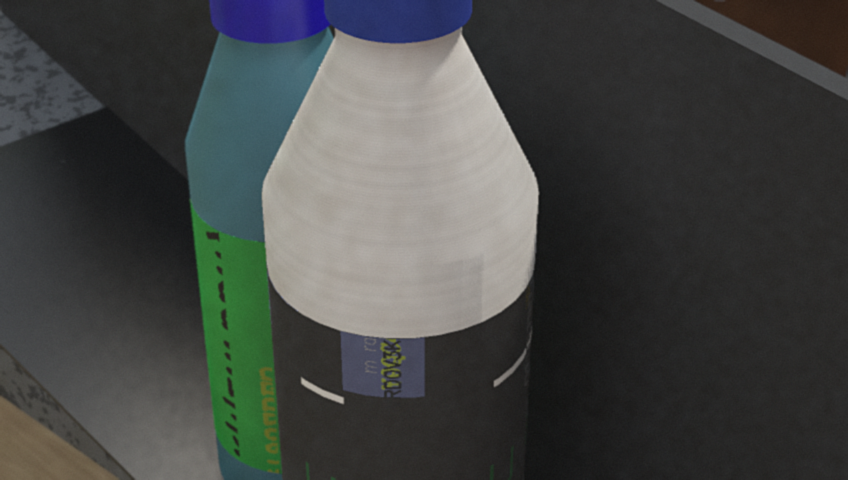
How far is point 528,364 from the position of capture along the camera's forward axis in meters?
0.35

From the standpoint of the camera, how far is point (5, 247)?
1.755 ft

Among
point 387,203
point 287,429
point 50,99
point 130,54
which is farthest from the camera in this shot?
point 50,99

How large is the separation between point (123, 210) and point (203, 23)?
84 millimetres

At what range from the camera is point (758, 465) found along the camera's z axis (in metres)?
0.34

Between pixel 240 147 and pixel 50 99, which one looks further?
pixel 50 99

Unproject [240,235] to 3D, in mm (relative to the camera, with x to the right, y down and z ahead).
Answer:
(-46, -1, 375)

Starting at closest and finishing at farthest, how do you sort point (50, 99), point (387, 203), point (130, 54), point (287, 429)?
point (387, 203) < point (287, 429) < point (130, 54) < point (50, 99)

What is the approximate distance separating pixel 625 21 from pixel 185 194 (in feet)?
0.90

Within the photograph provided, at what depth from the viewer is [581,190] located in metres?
0.36

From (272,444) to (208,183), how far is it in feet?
0.27

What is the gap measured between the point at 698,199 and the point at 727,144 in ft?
0.06

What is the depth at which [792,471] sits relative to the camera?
0.33 metres

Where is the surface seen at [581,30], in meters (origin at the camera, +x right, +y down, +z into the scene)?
(0.036, -0.048, 0.341)

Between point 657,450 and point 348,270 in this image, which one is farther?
point 657,450

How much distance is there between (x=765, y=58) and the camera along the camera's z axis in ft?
0.97

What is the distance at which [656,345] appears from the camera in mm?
358

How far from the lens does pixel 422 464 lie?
337 millimetres

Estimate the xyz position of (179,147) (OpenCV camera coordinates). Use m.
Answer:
(-0.093, -0.035, 0.568)

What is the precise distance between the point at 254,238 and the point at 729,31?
132 millimetres

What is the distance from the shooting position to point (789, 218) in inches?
12.03
